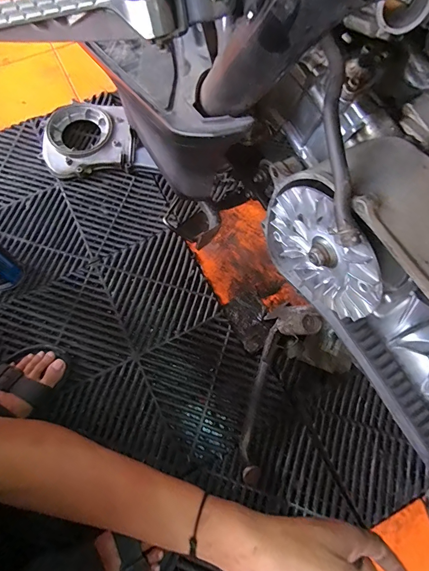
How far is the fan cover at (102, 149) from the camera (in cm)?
76.5
